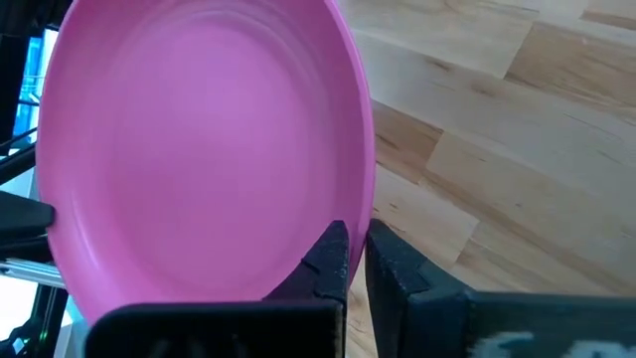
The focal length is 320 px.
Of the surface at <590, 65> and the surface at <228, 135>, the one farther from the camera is the surface at <590, 65>.
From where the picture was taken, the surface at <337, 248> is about 82 millimetres away.
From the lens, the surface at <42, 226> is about 170 millimetres away.
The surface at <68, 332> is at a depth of 592 millimetres.
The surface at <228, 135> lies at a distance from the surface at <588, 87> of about 205 millimetres.
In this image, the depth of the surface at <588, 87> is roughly 186 millimetres.
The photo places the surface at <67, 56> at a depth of 168 millimetres.
